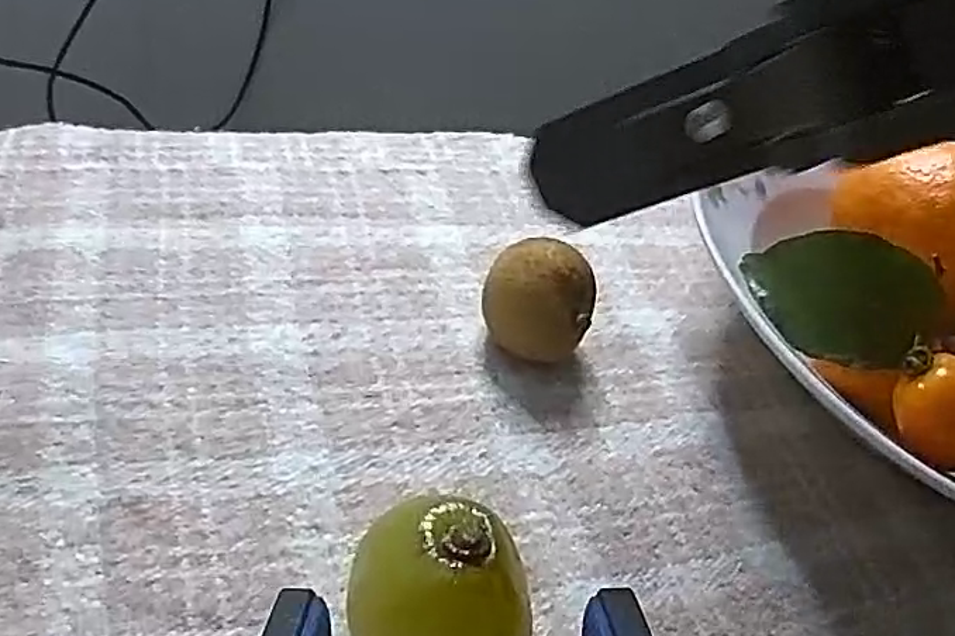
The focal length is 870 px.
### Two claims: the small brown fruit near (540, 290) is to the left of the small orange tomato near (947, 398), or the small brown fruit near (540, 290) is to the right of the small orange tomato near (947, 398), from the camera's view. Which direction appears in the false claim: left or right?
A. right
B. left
A

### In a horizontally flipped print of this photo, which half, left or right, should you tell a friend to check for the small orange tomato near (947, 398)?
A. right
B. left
B

